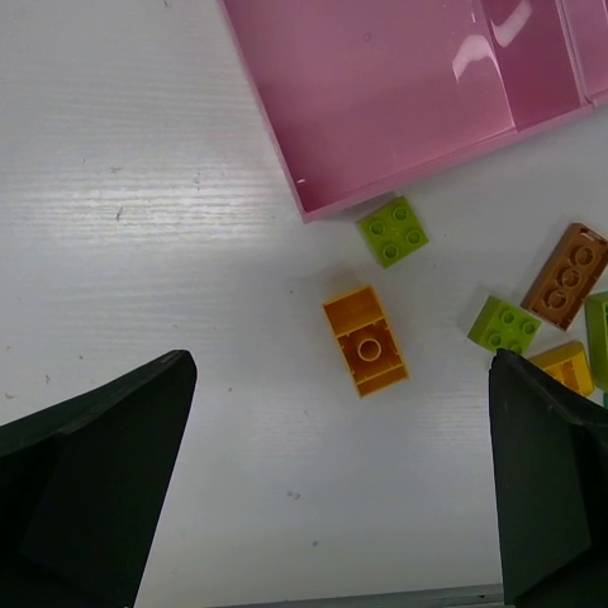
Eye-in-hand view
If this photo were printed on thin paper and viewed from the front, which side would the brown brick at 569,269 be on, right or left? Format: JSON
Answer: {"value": "right"}
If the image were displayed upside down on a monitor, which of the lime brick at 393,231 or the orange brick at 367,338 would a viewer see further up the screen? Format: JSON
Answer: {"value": "the orange brick"}
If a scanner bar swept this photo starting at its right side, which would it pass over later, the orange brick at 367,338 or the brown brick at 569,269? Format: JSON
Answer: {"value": "the orange brick"}
